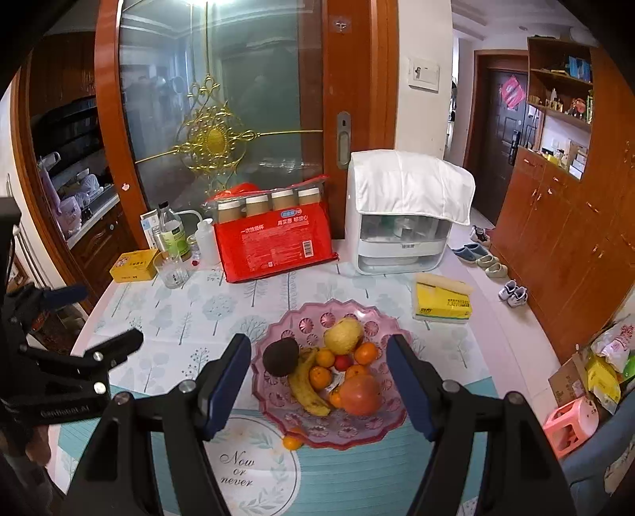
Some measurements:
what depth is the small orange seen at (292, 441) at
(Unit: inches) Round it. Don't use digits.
Twelve inches

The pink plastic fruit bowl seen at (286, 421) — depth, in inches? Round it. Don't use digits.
Twelve inches

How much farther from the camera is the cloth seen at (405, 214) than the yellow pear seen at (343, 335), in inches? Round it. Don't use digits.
Three inches

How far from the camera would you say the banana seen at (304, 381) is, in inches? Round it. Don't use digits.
Fourteen inches

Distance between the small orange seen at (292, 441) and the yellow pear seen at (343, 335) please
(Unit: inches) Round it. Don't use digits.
Eight inches

